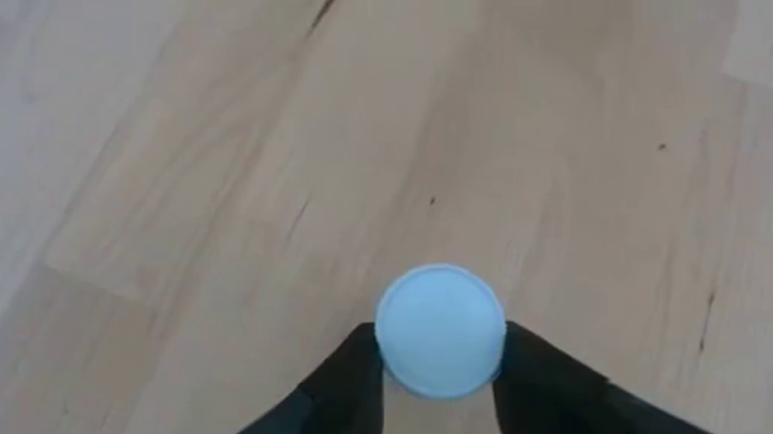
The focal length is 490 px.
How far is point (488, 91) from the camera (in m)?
0.174
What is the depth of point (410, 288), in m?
0.097
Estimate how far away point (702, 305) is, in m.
0.166
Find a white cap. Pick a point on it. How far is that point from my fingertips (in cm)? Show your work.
Where the fingertips would meet: at (443, 349), depth ≈ 10.9 cm
White cap: at (442, 321), depth ≈ 9.5 cm
Ahead = object depth − fingertip depth = 9.5 − 10.9 = -1.4 cm
Right of the fingertips ≈ -0.2 cm
Down from the fingertips ≈ -0.8 cm
Straight-line distance = √(ahead² + right² + down²) = √((-1.4)² + (-0.2)² + (-0.8)²) = 1.6 cm
